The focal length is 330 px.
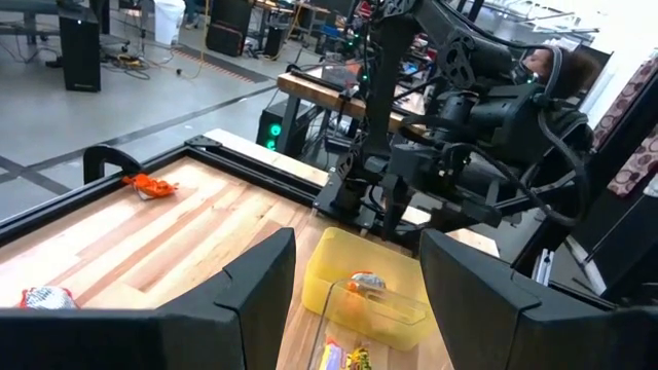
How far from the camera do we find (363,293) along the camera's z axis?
1.363ft

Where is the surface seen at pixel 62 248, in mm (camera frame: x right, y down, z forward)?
(-355, 80, 434)

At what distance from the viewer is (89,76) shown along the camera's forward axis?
2.900 meters

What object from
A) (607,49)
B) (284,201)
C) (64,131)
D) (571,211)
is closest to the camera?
(571,211)

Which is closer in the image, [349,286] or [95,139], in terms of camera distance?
[349,286]

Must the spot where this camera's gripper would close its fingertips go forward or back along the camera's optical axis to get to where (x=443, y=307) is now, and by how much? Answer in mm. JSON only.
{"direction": "back", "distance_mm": 21}

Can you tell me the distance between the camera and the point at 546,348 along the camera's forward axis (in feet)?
0.177

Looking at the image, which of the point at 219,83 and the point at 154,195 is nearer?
the point at 154,195

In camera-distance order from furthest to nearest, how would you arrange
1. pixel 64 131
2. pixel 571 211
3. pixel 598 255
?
pixel 598 255 > pixel 64 131 > pixel 571 211

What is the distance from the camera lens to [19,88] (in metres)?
2.596

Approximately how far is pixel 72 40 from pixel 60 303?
130.21 inches

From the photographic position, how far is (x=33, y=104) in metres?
2.463

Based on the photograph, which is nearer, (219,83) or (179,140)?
(179,140)

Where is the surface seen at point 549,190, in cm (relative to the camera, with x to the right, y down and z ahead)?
(37.1, 0.5, 56.1)

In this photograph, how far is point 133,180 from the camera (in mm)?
572

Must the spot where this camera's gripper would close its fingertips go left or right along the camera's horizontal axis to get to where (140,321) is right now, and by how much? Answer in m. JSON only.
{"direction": "left", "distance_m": 0.030}

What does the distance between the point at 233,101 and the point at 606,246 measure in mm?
3802

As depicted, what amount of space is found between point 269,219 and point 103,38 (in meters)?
4.438

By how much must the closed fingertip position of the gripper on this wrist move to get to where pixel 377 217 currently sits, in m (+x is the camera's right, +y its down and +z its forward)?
(0.089, 0.043, 0.597)

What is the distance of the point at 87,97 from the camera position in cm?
282.3

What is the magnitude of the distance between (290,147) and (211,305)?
2100 millimetres

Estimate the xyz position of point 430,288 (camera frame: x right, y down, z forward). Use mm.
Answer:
(29, 29, 96)

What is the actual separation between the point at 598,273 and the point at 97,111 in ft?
13.781

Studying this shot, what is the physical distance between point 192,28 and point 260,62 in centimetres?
126.9

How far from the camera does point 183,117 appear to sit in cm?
302.0

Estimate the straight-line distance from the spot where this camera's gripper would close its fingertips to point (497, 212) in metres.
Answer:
0.308

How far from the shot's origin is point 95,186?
53.5cm
